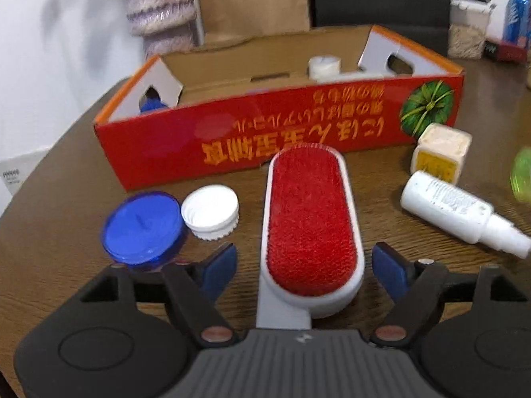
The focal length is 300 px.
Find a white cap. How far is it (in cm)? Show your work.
Location: (209, 207)
Endpoints: (185, 224), (238, 200)
Span in the image = √((238 - 185)² + (224 - 200)²) = 58 px
Actual span ≈ 3.9 cm
Distance from the camera = focal length × actual span / span in the image = 300 × 3.9 / 58 = 20.2 cm
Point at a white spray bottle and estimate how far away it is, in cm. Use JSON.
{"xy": [461, 213], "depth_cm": 16.6}
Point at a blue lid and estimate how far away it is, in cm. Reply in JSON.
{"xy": [144, 227], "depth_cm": 18.2}
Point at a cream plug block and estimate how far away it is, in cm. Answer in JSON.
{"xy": [440, 154], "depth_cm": 20.7}
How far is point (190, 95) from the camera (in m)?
0.399
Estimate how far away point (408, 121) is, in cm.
25.3
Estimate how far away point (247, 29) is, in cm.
49.1
